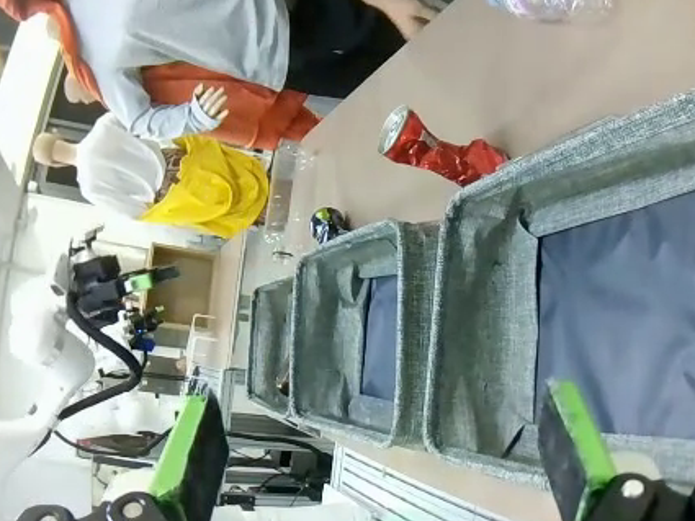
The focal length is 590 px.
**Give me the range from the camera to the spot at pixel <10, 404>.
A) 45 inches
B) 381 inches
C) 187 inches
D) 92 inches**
C) 187 inches

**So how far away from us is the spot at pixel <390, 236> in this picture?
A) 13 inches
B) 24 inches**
B) 24 inches

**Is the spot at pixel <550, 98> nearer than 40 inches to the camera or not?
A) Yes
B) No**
A) Yes

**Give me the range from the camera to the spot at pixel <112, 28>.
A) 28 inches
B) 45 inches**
B) 45 inches

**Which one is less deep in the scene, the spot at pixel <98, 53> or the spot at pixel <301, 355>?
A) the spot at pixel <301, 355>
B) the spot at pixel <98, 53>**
A) the spot at pixel <301, 355>

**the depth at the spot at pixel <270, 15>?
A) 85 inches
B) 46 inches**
B) 46 inches

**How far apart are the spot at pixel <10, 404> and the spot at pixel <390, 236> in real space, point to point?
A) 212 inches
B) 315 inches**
A) 212 inches

